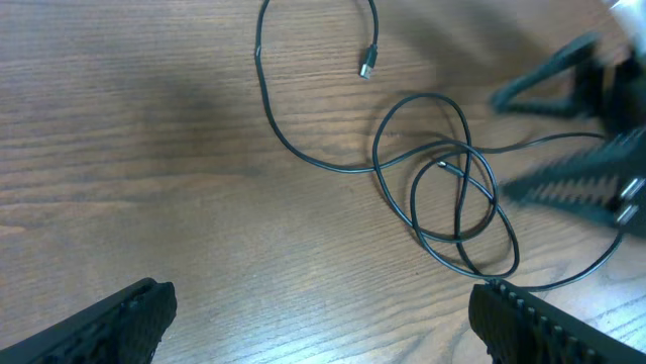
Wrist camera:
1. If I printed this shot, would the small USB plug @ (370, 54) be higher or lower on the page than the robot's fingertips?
higher
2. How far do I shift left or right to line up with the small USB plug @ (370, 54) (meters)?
0.049 meters to the right
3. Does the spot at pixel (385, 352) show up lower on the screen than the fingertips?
yes
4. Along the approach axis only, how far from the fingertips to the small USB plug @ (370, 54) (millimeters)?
approximately 306 millimeters
